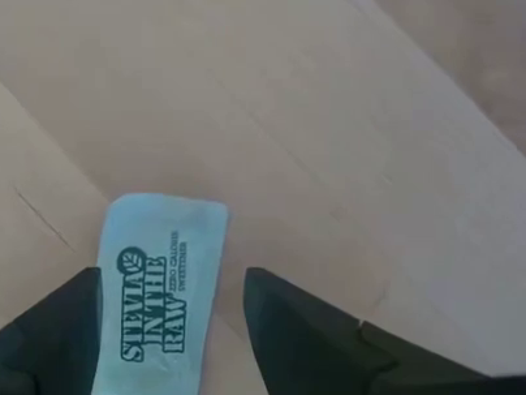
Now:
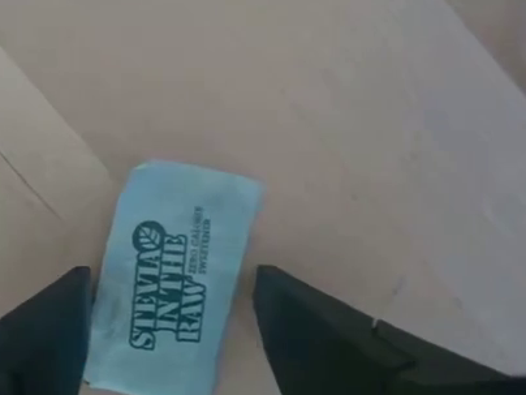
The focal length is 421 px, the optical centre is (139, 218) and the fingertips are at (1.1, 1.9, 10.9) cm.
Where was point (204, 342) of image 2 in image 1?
[188, 352]
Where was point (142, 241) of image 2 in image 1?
[126, 265]
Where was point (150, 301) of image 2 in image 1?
[137, 318]
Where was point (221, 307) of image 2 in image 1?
[201, 320]
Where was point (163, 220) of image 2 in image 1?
[143, 245]
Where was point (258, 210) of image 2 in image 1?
[227, 233]
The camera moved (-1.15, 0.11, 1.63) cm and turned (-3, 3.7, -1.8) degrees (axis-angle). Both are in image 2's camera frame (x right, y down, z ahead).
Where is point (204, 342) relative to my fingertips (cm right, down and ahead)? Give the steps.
Same point in image 1: (188, 352)
Lens distortion: small
Without the rotation = (188, 352) rotated by (3, -3.7, 1.8) degrees = (156, 329)
Shift in x = 156 - 204 = -48 px
Pixels from centre = 156 - 139 = 17 px
Depth = (focal length * move right - pixels from centre * move ahead) / shift = (421 * (-1.15) - 17 * 1.63) / (-48) = (-484.15 - 27.71) / (-48) = -511.86 / (-48) = 10.7 cm
Right of the camera = (x - centre x) * depth / focal length = (204 - 139) * 10.7 / 421 = 1.7 cm
Down from the camera = (y - centre y) * depth / focal length = (342 - 218) * 10.7 / 421 = 3.2 cm
Offset = (right, down, depth) - fingertips = (1.7, 3.2, 10.7) - (1.1, 1.9, 10.9) = (0.6, 1.3, -0.2) cm
Between the fingers? maybe
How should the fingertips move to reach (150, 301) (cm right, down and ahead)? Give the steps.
Same point in image 1: (137, 318)
Lens distortion: small
Without the rotation = (137, 318) rotated by (3, -3.7, 1.8) degrees = (107, 295)
Shift in x = 107 - 150 = -43 px
Pixels from centre = 107 - 139 = -32 px
Depth = (focal length * move right - pixels from centre * move ahead) / shift = (421 * (-1.15) - (-32) * 1.63) / (-43) = (-484.15 - (-52.16)) / (-43) = -431.99 / (-43) = 10.0 cm
Right of the camera = (x - centre x) * depth / focal length = (150 - 139) * 10.0 / 421 = 0.3 cm
Down from the camera = (y - centre y) * depth / focal length = (301 - 218) * 10.0 / 421 = 2.0 cm
Offset = (right, down, depth) - fingertips = (0.3, 2.0, 10.0) - (1.1, 1.9, 10.9) = (-0.8, 0.1, -0.9) cm
Between the fingers? yes
